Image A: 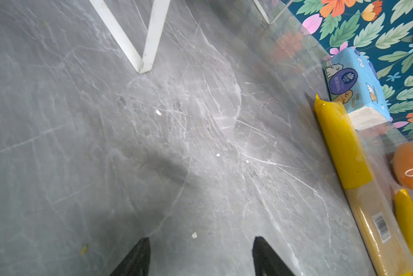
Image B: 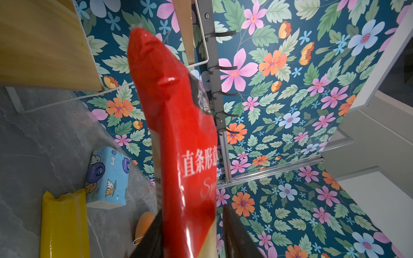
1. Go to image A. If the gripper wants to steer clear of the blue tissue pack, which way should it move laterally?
left
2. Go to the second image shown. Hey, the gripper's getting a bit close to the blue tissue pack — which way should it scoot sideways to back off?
right
